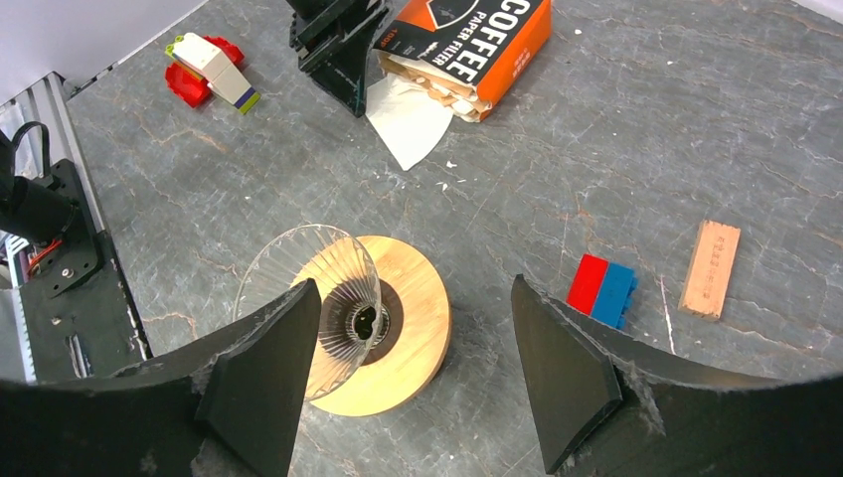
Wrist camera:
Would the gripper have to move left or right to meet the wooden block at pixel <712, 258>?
right
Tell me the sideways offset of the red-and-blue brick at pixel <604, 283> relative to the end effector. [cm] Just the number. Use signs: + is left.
-13.9
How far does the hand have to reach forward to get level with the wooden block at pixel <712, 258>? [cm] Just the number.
11.1
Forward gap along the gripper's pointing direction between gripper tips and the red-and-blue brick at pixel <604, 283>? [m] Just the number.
0.094
